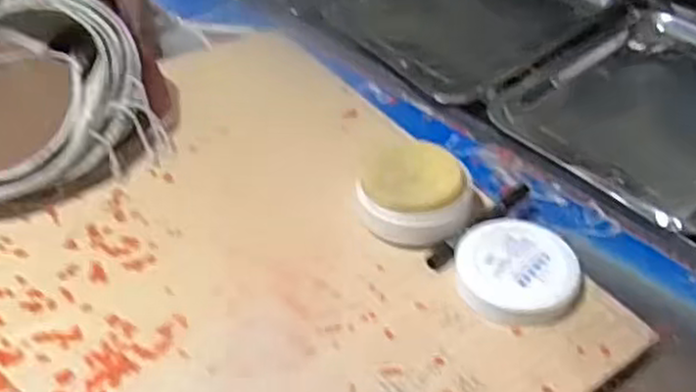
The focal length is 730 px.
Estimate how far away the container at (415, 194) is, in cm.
66.7
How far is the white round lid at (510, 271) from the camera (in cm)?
62.2
